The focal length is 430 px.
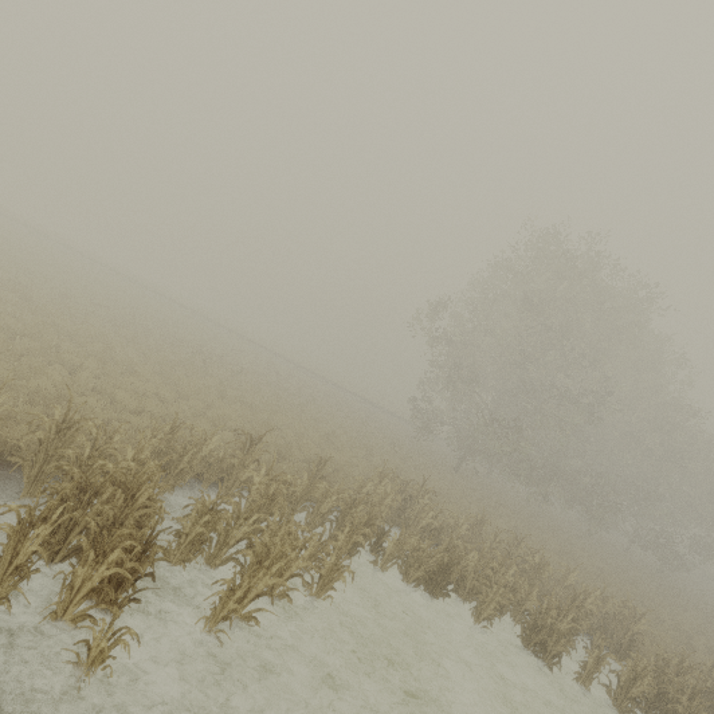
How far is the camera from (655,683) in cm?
1073

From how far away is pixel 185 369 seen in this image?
19.4 metres

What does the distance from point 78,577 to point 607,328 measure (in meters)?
29.5

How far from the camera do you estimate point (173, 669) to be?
19.3 ft

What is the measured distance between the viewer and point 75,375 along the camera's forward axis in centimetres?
1254

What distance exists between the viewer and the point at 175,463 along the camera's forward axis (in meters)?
9.16

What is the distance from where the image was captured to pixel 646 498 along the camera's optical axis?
3107 centimetres

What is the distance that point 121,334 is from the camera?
64.8ft

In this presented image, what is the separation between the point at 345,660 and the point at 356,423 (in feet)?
70.9

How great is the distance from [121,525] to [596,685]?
43.6ft

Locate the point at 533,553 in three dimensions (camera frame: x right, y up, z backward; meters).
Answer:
(6.19, -6.94, -14.68)

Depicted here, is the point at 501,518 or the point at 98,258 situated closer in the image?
the point at 501,518

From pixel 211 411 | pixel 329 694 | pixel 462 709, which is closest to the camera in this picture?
pixel 329 694

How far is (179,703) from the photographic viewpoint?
5458 millimetres

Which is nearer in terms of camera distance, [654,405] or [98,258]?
[654,405]

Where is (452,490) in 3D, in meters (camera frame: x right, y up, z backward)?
(5.28, -7.43, -23.25)

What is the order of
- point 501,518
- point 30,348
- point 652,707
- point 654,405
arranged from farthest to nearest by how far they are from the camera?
point 654,405 > point 501,518 > point 30,348 > point 652,707

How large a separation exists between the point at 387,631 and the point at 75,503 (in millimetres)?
7178

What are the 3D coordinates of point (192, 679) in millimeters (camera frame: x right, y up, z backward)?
(-2355, -4639, -5877)

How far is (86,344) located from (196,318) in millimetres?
25670

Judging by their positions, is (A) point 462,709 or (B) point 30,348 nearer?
(A) point 462,709
